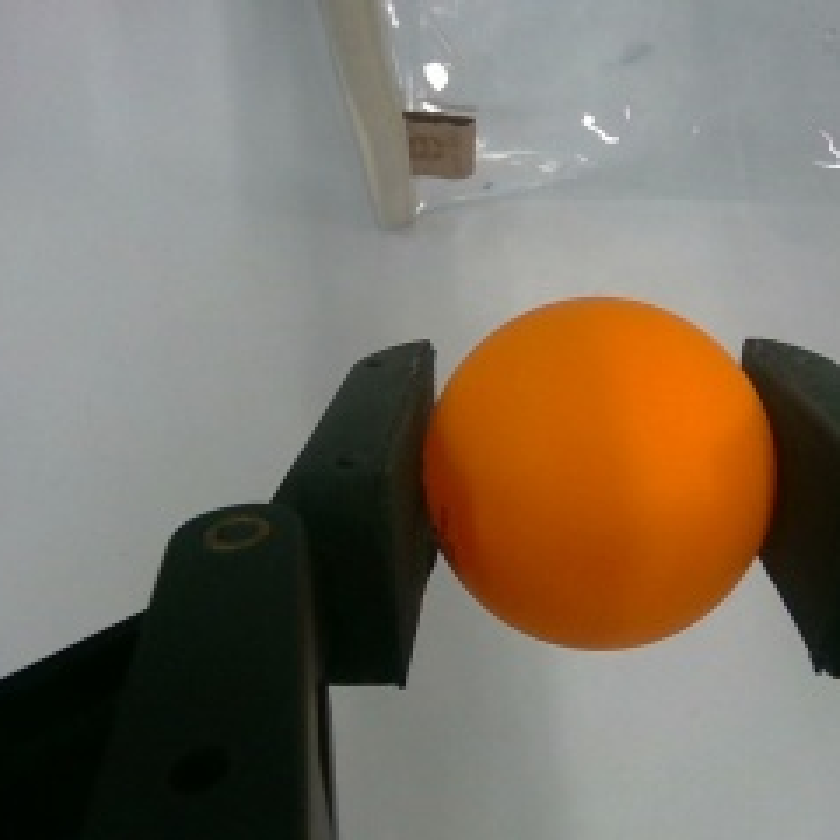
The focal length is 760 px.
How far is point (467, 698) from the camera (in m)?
0.229
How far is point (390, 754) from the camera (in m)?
0.227
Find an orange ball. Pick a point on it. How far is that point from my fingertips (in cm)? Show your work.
Where the fingertips would meet: at (594, 464), depth: about 11.2 cm
Orange ball: at (600, 474), depth: about 7.8 cm
Forward = object depth - fingertip depth = 7.8 - 11.2 = -3.4 cm
Right of the fingertips: about -0.2 cm
Down from the fingertips: about -0.1 cm
Distance = sqrt(forward^2 + right^2 + down^2) = sqrt((-3.4)^2 + (-0.2)^2 + (-0.1)^2) = 3.4 cm
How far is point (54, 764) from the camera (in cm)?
6.2
